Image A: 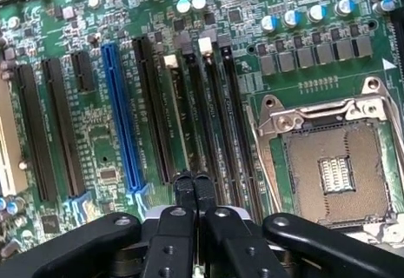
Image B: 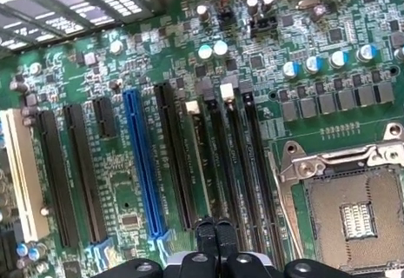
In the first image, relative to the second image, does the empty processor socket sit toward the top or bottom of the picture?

top

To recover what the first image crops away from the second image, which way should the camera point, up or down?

up

